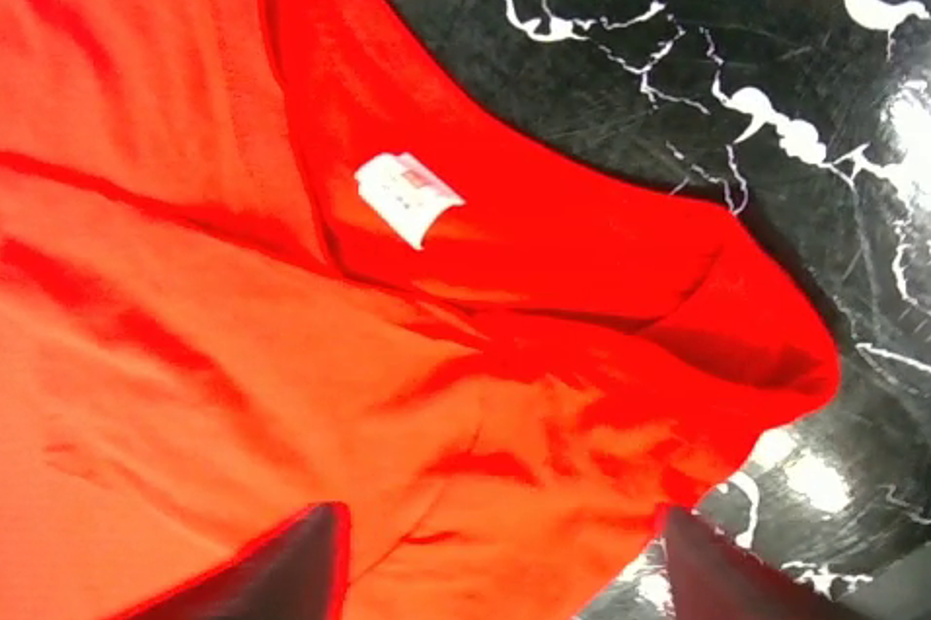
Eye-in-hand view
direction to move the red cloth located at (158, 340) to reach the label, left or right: right
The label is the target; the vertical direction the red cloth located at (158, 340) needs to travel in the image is up.
